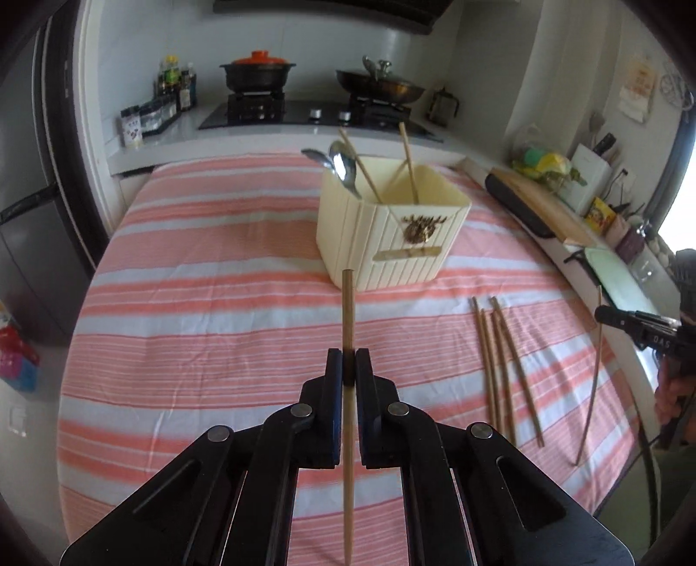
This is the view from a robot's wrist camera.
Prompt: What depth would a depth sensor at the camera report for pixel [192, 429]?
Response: 7.4 inches

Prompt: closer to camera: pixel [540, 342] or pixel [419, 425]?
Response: pixel [419, 425]

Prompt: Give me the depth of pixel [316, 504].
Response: 6.6 inches

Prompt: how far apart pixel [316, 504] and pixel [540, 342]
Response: 14.5 inches

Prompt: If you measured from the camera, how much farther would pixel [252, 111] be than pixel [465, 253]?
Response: 9.3 inches

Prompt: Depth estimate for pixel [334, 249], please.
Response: 12.4 inches

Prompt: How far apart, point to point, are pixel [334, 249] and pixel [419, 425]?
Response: 10.4 inches

